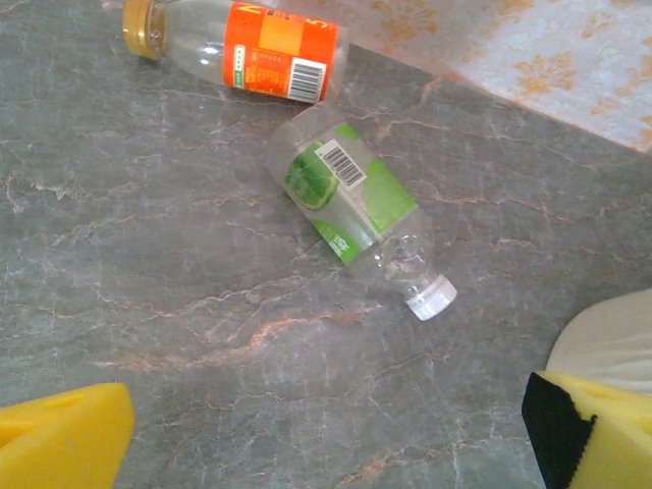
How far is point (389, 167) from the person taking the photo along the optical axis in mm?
336

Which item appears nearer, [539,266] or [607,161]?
[539,266]

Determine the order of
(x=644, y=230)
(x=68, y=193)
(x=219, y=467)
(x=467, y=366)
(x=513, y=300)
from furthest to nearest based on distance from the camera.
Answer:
(x=644, y=230)
(x=513, y=300)
(x=467, y=366)
(x=68, y=193)
(x=219, y=467)

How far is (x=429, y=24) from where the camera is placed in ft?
1.14

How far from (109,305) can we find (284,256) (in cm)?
11.8

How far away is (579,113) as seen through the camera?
0.40m

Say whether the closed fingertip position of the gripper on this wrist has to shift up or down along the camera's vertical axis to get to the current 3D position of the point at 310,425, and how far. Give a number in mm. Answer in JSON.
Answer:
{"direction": "down", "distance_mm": 82}

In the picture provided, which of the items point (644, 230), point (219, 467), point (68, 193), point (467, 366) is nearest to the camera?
point (219, 467)

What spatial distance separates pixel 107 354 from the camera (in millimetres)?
242

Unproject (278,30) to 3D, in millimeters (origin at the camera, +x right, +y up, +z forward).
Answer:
(-29, 148, 274)

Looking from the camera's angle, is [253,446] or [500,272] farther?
[500,272]

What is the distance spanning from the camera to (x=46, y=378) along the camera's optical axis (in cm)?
23.0

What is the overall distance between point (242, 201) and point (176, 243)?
0.184 ft

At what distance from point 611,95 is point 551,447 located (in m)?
0.41

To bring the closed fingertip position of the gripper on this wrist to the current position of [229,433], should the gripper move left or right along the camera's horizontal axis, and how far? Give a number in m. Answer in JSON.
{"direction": "left", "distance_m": 0.057}

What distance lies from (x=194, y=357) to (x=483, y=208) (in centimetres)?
26.2

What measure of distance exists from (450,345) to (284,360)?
0.414 ft

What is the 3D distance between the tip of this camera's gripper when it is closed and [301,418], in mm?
182

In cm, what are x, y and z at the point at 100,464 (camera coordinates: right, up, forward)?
(-4.8, -4.8, 8.7)

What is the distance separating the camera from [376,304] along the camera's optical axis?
29.5 centimetres

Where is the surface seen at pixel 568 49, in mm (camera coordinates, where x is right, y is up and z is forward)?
(213, 168, 340)

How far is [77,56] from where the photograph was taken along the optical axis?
0.30m

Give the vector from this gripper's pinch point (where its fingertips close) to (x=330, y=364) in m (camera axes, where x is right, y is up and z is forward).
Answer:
(0.005, -0.046, 0.180)

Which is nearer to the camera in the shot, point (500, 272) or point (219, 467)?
point (219, 467)

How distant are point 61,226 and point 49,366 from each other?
87 millimetres

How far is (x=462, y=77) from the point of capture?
38.7 cm

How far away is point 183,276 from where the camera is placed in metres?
0.27
